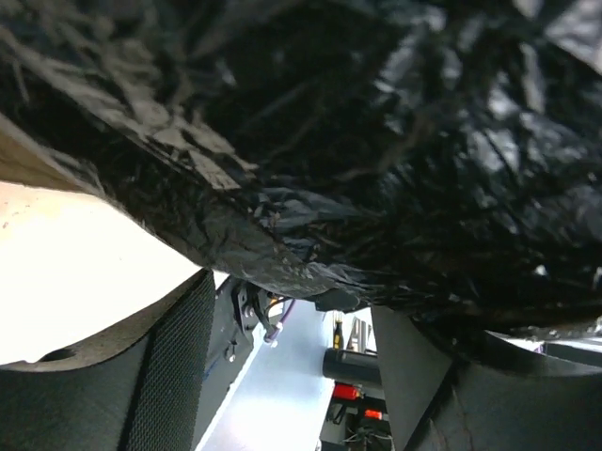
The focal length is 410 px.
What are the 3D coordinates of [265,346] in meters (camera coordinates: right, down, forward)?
(-0.048, 0.162, 0.543)

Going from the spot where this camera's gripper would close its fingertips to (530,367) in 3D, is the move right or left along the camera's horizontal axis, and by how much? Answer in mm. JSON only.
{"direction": "right", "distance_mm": 38}

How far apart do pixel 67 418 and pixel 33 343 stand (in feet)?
0.65

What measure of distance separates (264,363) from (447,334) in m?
0.49

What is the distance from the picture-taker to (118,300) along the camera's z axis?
273mm

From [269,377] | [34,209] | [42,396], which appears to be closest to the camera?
[42,396]

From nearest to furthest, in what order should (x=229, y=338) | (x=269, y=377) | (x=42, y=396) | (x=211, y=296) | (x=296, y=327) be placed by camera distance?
(x=42, y=396), (x=211, y=296), (x=229, y=338), (x=269, y=377), (x=296, y=327)

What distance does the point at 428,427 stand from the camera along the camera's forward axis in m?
0.08

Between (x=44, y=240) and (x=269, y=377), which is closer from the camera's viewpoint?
(x=44, y=240)

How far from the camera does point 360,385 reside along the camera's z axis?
90.8 cm

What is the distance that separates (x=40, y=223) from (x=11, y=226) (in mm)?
17

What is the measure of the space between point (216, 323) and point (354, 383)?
598mm

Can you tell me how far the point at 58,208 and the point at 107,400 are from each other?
0.643 ft

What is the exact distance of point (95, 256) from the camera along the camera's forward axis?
0.821ft

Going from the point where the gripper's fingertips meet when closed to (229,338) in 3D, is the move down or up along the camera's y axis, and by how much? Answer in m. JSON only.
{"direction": "down", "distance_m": 0.103}

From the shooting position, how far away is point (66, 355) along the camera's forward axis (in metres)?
0.07

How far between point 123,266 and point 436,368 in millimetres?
248

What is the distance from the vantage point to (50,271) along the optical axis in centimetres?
21.9

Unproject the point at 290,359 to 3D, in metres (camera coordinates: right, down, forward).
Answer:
(-0.018, 0.217, 0.657)

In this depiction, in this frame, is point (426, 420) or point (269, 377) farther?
point (269, 377)

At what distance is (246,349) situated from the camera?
1.572 ft

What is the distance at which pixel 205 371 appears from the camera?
15.31 inches

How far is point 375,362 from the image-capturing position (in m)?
0.90

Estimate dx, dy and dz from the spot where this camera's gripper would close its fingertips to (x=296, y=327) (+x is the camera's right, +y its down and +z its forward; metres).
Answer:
(-0.005, 0.150, 0.526)

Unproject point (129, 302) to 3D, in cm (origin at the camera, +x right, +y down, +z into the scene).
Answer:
(-12.1, 5.4, 28.4)

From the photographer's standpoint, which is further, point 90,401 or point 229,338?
point 229,338

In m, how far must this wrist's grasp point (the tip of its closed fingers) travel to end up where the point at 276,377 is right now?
0.49
